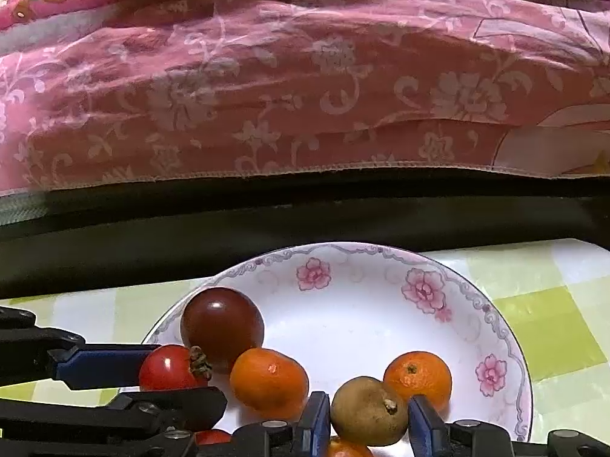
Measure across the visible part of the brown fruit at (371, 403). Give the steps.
True span ~ 2.2 cm
Endpoints: (361, 444), (377, 380)
Apparent span = sqrt((377 - 361)**2 + (444 - 380)**2) = 66 px
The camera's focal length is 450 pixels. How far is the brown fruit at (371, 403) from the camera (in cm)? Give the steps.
Depth = focal length * true span / apparent span = 450 * 2.2 / 66 = 15.0 cm
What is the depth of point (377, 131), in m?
0.246
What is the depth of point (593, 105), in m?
0.233
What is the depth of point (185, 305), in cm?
22.7
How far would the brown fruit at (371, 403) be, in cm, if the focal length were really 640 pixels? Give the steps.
Depth = focal length * true span / apparent span = 640 * 2.2 / 66 = 21.3 cm
